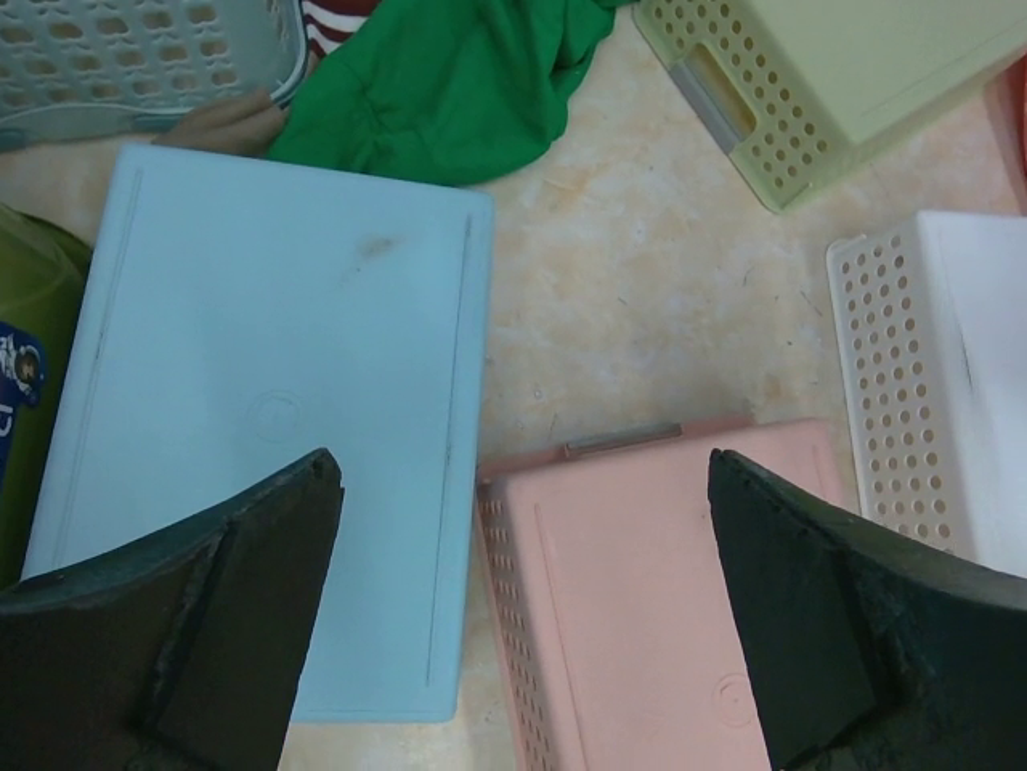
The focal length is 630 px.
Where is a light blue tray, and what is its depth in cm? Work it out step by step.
Position in the image: (280, 312)
Edge pixels: (61, 409), (474, 468)
Size in the image = √((474 - 61)² + (468 - 409)²) = 417 px
True size ≈ 19.0 cm
Depth = focal length · true size / size in the image = 630 · 19.0 / 417 = 28.7 cm
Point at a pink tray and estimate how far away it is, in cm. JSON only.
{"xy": [621, 659], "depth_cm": 30.6}
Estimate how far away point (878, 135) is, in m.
0.423
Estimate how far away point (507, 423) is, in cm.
40.5
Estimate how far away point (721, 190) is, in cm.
47.7
